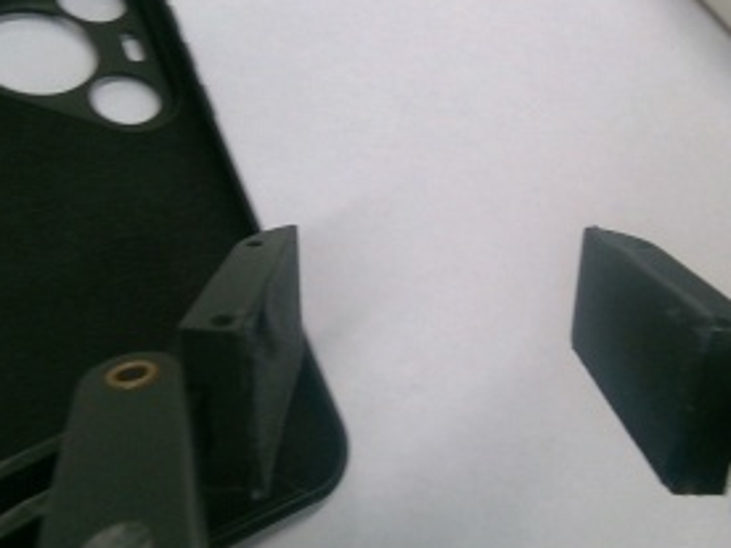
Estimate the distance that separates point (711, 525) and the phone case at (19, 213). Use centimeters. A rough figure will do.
I'd say 21 cm.
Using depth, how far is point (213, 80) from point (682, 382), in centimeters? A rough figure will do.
Roughly 15 cm.
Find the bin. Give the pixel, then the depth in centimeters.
No bin in view, so I can't say.
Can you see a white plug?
no
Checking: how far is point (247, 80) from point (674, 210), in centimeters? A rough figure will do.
About 18 cm, straight-line.
